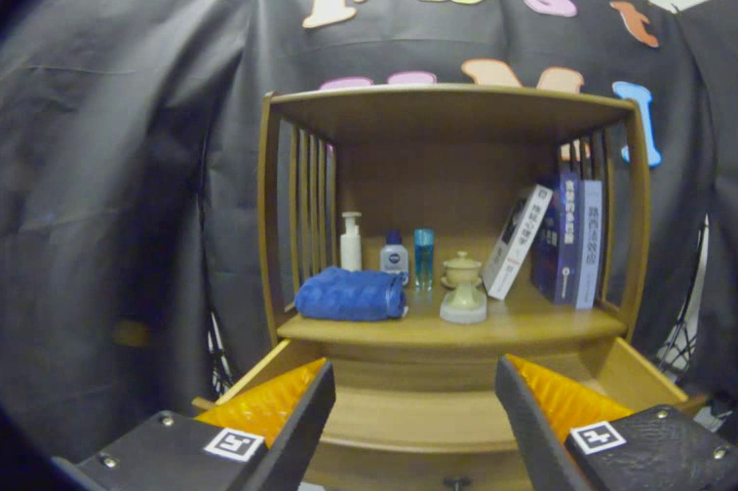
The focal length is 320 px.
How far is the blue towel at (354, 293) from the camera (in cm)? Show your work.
True size ≈ 16.9 cm
Edges: (299, 291), (405, 296)
Apparent size = √((405 - 299)² + (296 - 291)²) = 106 px
Distance from the camera = focal length × true size / apparent size = 320 × 16.9 / 106 = 51.0 cm
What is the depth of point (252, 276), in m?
0.748
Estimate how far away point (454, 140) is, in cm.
68.4
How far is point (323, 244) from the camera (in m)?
0.649
